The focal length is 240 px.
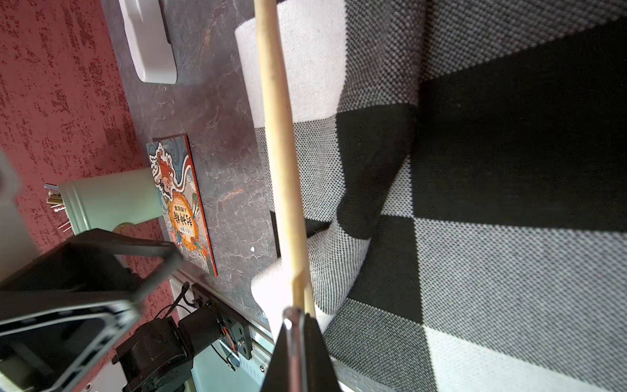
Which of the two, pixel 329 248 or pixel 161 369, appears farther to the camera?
pixel 161 369

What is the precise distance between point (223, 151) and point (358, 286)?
21.8 cm

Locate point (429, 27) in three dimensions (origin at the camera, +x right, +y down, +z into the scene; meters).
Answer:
(0.060, -0.082, 0.130)

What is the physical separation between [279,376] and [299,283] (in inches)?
1.58

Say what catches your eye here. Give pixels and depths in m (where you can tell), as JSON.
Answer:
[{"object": "hanger", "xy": [277, 115]}, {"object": "scarf", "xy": [498, 244], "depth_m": 0.137}]

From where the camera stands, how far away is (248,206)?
11.58 inches

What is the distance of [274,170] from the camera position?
0.101 m

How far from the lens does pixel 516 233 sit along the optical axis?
13.1cm

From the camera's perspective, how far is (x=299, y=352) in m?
0.075

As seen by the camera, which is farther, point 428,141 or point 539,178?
point 428,141

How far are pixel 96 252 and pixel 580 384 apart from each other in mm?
293

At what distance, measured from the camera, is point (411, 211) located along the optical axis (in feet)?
0.530

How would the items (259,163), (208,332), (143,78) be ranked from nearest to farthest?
(259,163) → (143,78) → (208,332)

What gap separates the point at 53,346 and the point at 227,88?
0.788 ft

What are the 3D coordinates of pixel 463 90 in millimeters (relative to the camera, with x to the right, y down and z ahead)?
(75, -50, 127)

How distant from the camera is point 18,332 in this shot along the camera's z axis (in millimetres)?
112

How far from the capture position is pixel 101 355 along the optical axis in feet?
0.417

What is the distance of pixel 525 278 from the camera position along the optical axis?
134mm
